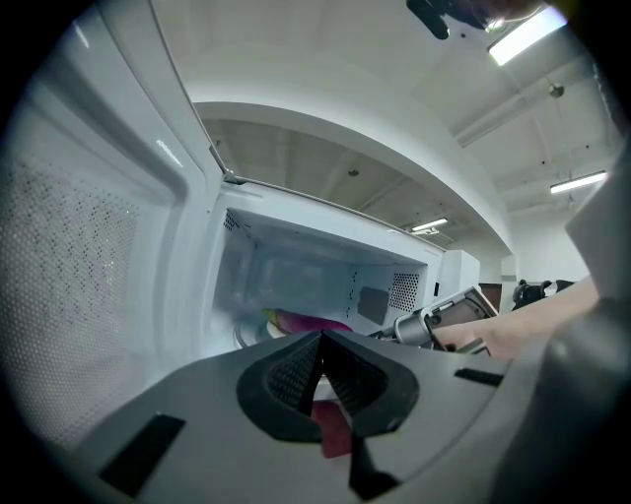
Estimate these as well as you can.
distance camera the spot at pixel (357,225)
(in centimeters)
About 16.4 centimeters from the camera.

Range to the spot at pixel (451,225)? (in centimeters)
Estimated at 323.1 centimeters.

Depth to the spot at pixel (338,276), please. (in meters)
That's 0.423 meters.

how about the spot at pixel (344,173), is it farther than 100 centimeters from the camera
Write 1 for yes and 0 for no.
1

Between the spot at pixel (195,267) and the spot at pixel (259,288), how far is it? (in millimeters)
Close to 283 millimeters.

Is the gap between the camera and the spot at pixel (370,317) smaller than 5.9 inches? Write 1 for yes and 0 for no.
0

